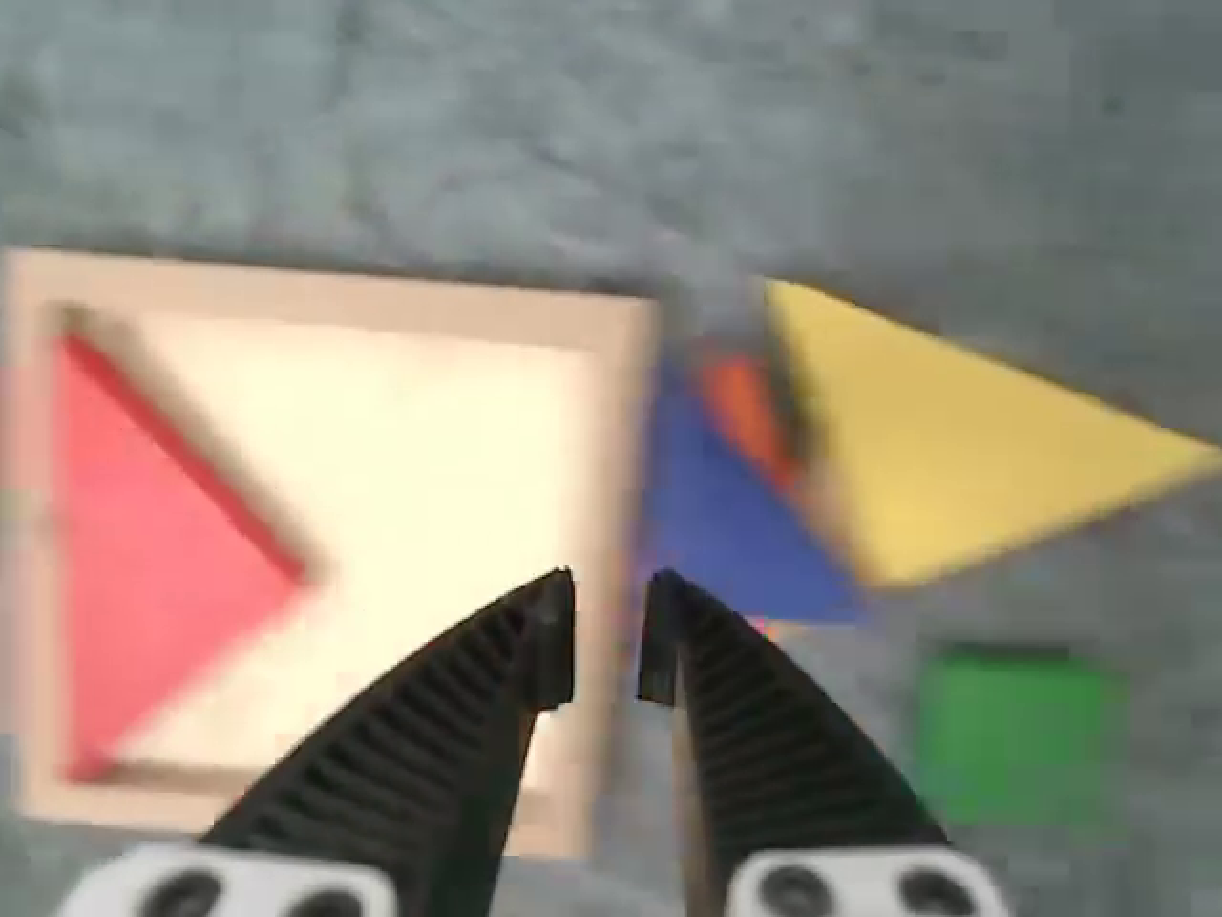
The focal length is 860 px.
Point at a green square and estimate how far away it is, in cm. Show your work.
Location: (1014, 736)
Opposite edges: (914, 732), (1116, 743)
Size in the image = √((1116 - 914)² + (743 - 732)²) = 202 px
Physical size ≈ 4.5 cm
Depth = focal length × physical size / size in the image = 860 × 4.5 / 202 = 19.2 cm
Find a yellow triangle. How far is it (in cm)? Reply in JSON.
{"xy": [936, 447], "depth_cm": 17.8}
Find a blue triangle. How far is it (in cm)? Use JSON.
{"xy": [736, 526], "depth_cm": 18.1}
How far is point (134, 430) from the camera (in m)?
0.177
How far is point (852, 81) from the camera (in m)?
0.166
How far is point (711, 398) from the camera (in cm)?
17.7
